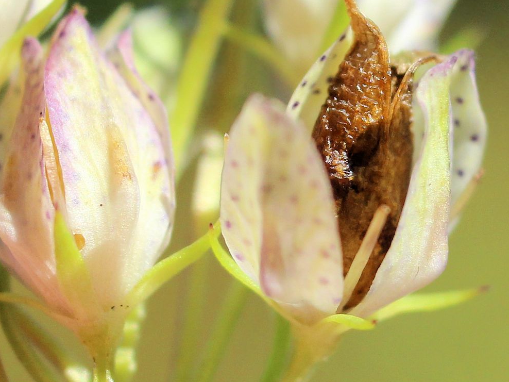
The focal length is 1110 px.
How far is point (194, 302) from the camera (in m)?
0.050
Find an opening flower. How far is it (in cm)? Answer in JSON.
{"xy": [351, 177], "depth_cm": 4.0}
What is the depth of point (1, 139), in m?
0.043
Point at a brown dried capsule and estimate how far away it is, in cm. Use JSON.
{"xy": [368, 142], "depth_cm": 4.1}
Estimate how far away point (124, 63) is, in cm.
4.3
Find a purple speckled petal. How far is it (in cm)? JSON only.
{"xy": [105, 162], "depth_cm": 4.0}
